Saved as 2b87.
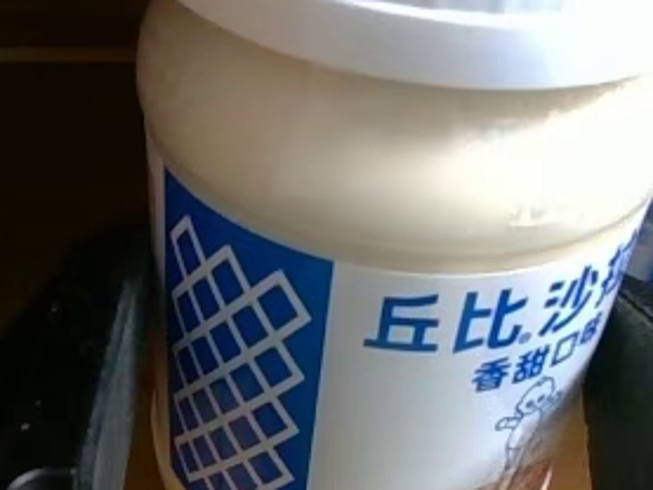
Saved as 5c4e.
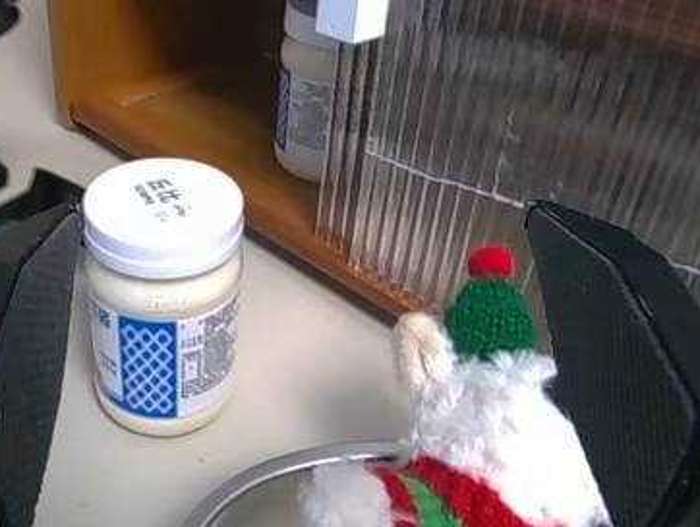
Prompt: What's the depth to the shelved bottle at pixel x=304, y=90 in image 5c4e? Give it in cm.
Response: 35.4 cm.

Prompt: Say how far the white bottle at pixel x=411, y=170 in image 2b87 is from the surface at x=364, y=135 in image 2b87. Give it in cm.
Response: 0.5 cm.

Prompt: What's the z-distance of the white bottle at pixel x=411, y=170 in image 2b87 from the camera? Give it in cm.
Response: 7.2 cm.

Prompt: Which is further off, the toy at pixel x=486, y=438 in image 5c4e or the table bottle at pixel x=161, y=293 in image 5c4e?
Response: The table bottle.

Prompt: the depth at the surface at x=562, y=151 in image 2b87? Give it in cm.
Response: 7.3 cm.

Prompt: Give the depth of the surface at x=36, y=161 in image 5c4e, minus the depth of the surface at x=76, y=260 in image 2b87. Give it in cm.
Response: 30.5 cm.

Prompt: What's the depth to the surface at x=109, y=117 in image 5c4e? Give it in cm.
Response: 40.8 cm.

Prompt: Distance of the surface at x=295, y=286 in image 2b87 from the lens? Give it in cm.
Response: 8.0 cm.

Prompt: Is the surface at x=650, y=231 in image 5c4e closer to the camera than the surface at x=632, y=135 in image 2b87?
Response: Nope.

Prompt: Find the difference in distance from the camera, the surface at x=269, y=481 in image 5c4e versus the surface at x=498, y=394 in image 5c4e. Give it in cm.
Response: 3.6 cm.

